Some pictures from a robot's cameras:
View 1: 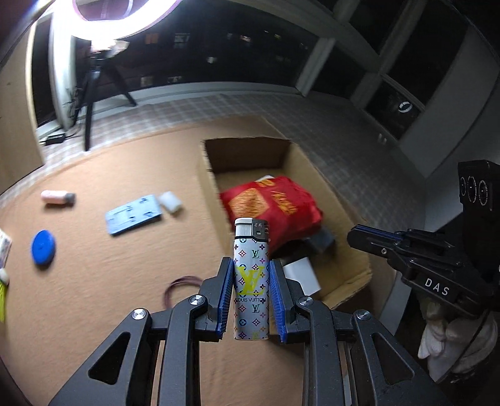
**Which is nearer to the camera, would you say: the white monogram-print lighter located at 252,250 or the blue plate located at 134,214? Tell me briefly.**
The white monogram-print lighter, by the look of it.

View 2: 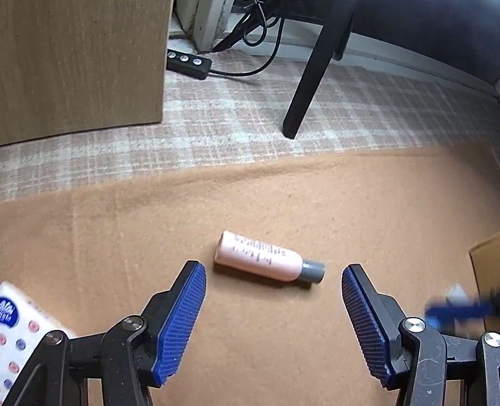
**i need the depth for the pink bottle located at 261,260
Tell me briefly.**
7.3 in, roughly.

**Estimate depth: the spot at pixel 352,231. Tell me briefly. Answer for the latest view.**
Roughly 9.2 in.

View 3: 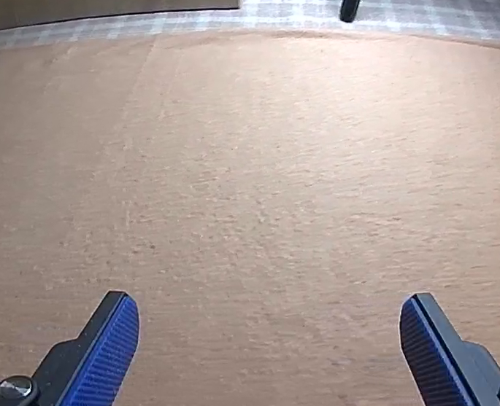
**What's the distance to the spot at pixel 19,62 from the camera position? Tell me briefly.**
Depth: 16.5 in.

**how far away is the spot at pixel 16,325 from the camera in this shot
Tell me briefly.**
I'd say 9.6 in.

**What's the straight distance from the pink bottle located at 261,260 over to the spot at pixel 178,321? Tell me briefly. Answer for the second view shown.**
I get 4.1 in.

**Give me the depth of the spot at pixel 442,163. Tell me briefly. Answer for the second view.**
The depth is 12.7 in.

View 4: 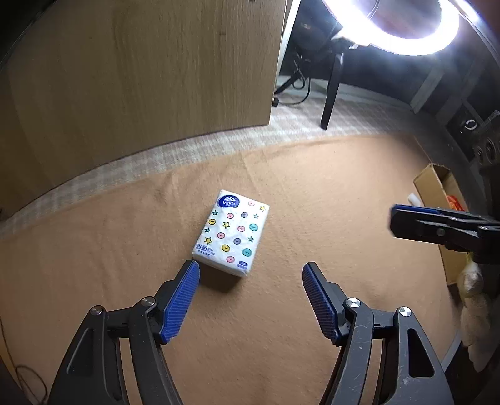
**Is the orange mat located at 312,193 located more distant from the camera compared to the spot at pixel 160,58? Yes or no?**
Yes.

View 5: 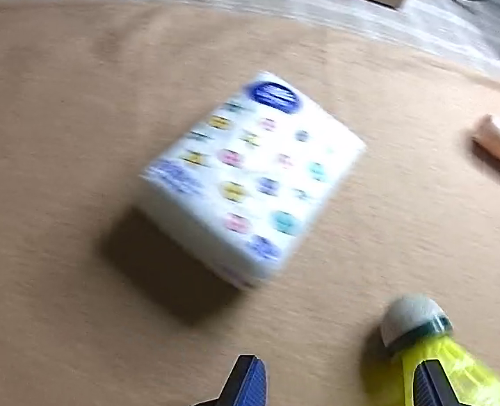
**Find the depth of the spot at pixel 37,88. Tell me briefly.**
6.9 in or so.

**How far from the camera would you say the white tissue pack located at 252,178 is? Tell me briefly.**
5.7 in from the camera.

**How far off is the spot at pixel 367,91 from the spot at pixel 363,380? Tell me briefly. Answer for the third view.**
Around 8.8 in.

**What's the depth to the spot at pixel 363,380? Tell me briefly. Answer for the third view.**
Maybe 8.3 in.

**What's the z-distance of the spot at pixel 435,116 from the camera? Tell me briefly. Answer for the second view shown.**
15.1 in or so.

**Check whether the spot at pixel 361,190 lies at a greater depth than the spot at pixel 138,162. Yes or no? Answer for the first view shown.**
Yes.

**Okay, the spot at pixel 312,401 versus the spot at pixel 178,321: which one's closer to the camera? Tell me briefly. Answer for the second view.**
The spot at pixel 178,321, by the look of it.

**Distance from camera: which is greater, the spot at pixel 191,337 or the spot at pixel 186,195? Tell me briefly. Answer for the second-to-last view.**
I'd go with the spot at pixel 186,195.

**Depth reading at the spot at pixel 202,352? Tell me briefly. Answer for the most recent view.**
Roughly 5.7 in.

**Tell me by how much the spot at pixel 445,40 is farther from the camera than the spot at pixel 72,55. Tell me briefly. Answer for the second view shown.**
Close to 10.5 in.

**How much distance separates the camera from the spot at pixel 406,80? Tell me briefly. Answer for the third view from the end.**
It's 13.6 in away.

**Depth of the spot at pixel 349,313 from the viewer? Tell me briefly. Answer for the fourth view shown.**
I'd estimate 2.5 in.

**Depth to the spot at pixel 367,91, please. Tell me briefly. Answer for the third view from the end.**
13.4 in from the camera.

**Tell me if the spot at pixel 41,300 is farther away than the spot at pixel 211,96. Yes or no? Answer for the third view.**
No.

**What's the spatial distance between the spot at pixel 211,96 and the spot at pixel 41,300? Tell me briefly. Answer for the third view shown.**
My estimate is 7.9 in.

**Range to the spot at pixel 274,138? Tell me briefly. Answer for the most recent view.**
6.2 in, roughly.

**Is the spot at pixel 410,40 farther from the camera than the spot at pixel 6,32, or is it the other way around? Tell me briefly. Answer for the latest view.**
That would be the spot at pixel 410,40.

